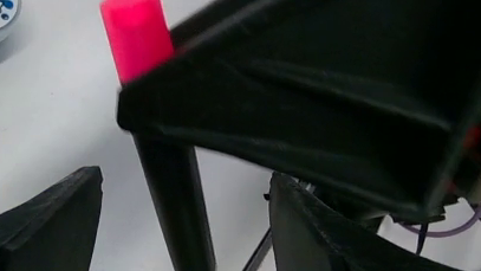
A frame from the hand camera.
**teleop check: sideways distance from claw to the pink highlighter at (x=134, y=13)? A rough figure will do.**
1 centimeter to the left

**What forward distance along the approach axis separates the fingertips from the pink highlighter at (x=134, y=13)? A rough figure will do.**
1 centimeter

